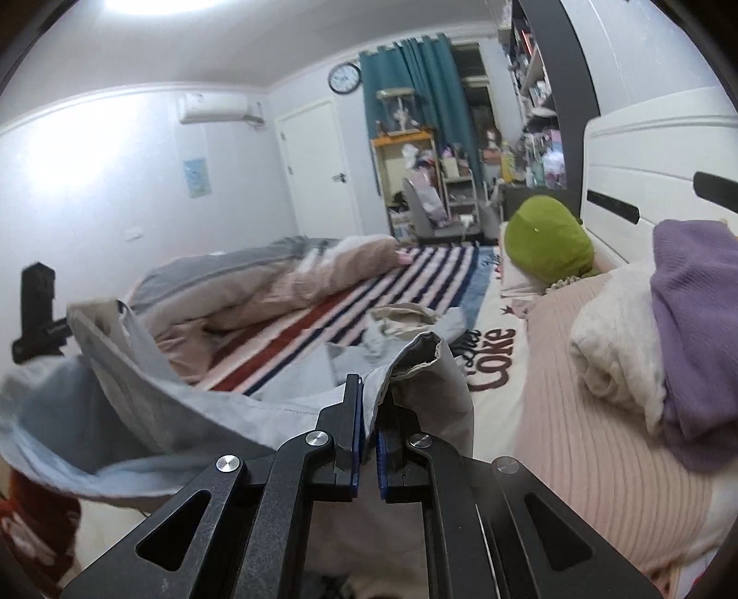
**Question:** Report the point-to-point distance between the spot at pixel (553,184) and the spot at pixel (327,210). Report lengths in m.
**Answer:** ~2.91 m

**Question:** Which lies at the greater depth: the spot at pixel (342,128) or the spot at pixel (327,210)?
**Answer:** The spot at pixel (327,210)

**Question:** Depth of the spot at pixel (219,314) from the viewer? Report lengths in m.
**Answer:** ~0.87 m

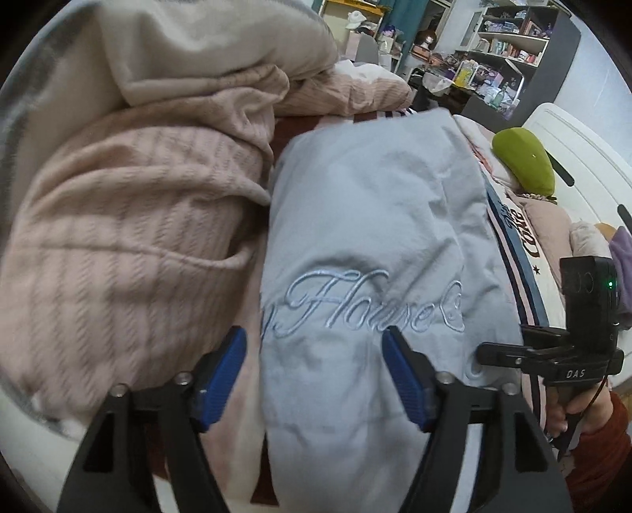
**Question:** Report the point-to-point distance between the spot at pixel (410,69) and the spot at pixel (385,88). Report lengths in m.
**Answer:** ~2.15 m

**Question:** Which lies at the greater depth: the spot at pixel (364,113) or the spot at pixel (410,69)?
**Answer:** The spot at pixel (410,69)

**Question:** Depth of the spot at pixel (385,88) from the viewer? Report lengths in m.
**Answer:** ~0.64 m

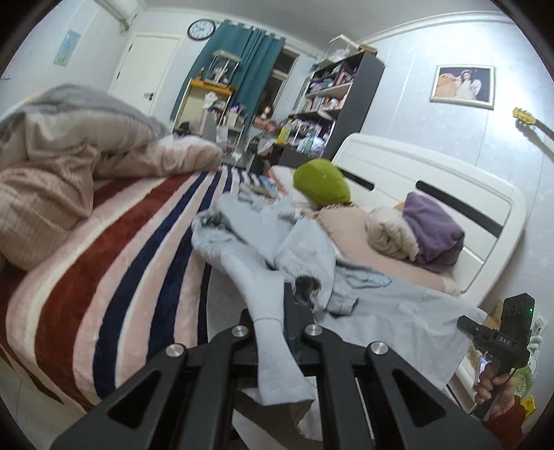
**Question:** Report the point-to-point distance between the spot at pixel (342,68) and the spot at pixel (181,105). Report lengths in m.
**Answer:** ~2.17 m

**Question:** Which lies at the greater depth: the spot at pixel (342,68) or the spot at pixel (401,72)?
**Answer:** The spot at pixel (342,68)

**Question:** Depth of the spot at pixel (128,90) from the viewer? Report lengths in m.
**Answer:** ~2.11 m

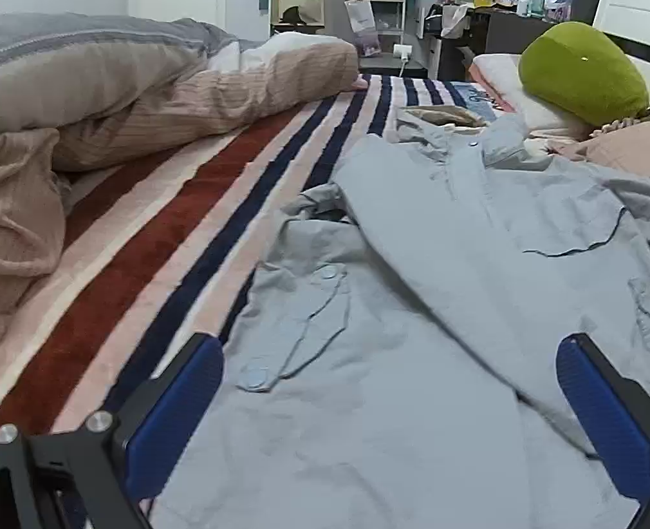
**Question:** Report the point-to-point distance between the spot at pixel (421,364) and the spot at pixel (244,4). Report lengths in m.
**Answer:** ~3.21 m

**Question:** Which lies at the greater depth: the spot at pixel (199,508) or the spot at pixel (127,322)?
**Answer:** The spot at pixel (127,322)

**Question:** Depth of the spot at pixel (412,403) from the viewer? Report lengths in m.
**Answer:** ~0.27 m

